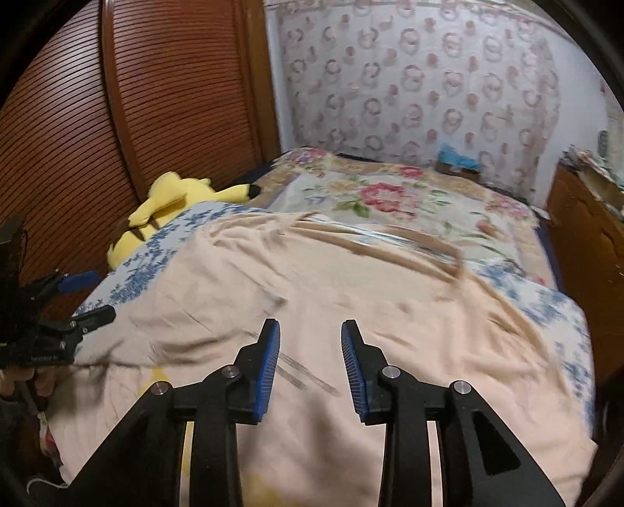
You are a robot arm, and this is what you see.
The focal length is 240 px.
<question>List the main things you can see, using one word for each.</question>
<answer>Shirt, bed, gripper, plush, curtain, blanket</answer>
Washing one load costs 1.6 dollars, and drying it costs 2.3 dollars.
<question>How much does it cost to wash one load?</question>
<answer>Washing one load costs 1.6 dollars.</answer>
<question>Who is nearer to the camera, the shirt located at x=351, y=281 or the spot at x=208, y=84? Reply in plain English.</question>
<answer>The shirt located at x=351, y=281, by the look of it.</answer>
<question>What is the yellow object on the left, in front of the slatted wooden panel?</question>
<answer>A yellow plush toy</answer>
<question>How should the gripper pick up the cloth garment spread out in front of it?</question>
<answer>Pinch an edge and lift gently</answer>
